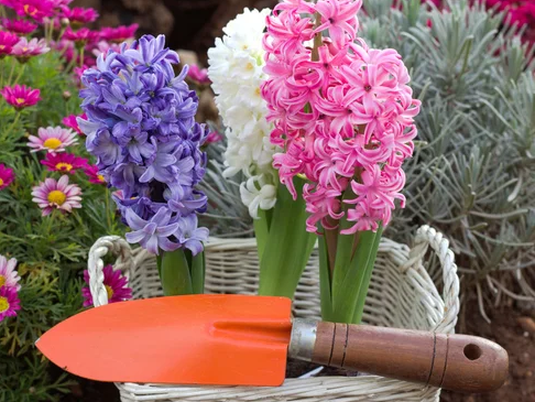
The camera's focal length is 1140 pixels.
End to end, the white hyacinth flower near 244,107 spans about 0.136 m.
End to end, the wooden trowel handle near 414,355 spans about 0.118 m.
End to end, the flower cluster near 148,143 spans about 0.137 m.
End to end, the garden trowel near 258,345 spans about 0.292 m.
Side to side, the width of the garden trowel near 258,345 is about 0.054 m.
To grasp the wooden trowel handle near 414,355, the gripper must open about 0.031 m.
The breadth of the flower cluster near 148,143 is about 0.075 m.
